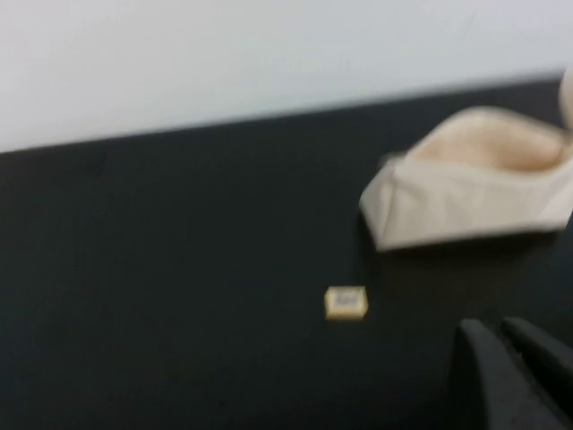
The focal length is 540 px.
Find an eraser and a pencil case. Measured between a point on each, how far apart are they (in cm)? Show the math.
Eraser: pixel (345, 303), depth ≈ 46.2 cm
Pencil case: pixel (470, 193), depth ≈ 45.5 cm
Gap across the image ≈ 13.9 cm
Depth gap = 46.2 − 45.5 = 0.7 cm
Distance = √(gap across the image² + depth gap²) = √(13.9² + 0.7²) = 13.9 cm
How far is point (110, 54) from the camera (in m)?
0.541
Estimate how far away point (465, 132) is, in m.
0.488
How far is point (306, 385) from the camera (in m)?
0.414
